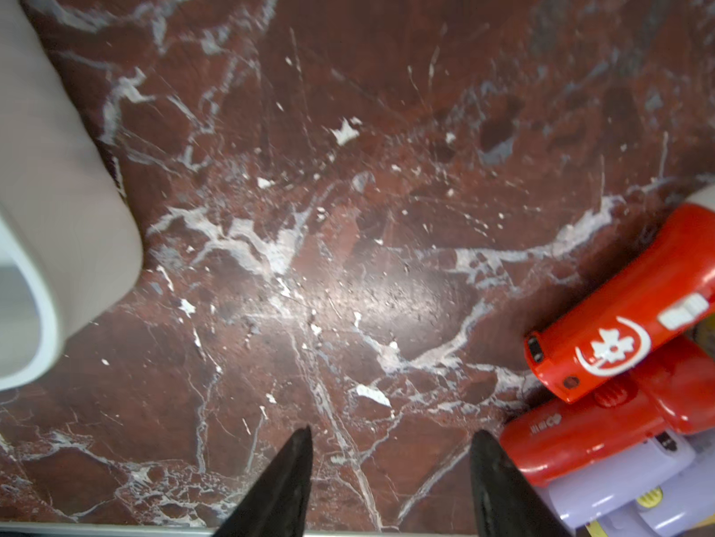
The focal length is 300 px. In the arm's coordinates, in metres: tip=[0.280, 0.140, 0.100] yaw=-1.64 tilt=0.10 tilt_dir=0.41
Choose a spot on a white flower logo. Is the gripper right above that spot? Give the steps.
White flower logo: at (608, 349)
Where the gripper would land: (398, 297)
Offset right in the image ≈ 0.108 m
Offset up in the image ≈ -0.009 m
Image right, in the arm's axes = (cos(yaw), sin(yaw)) = (cos(-1.64), sin(-1.64)) = (-0.069, -0.998)
Image up, in the arm's axes = (-sin(yaw), cos(yaw)) = (0.998, -0.069)
Move = offset right * image right + offset up * image up = 0.108 * (-0.069, -0.998) + (-0.009) * (0.998, -0.069) = (-0.016, -0.107) m
Target = tip + move = (0.280, 0.140) + (-0.016, -0.107) = (0.264, 0.033) m
Length of the move = sqrt((-0.016)^2 + (-0.107)^2) = 0.108 m
Lined up (within 0.02 m)? 0.108 >= 0.02, so no
